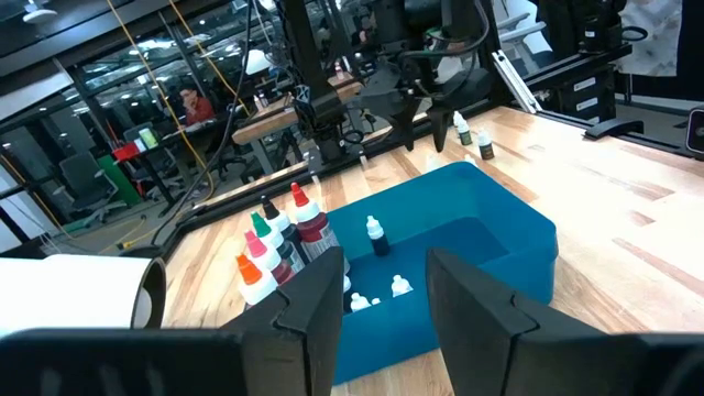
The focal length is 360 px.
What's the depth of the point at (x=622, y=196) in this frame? About 35.5 centimetres.
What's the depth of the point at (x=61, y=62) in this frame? About 325.8 centimetres.
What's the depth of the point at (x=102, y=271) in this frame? About 33.1 centimetres.
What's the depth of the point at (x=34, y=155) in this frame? About 341.9 centimetres.
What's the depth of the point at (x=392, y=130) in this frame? About 76.1 centimetres.
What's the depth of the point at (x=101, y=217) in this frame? About 358.5 centimetres.
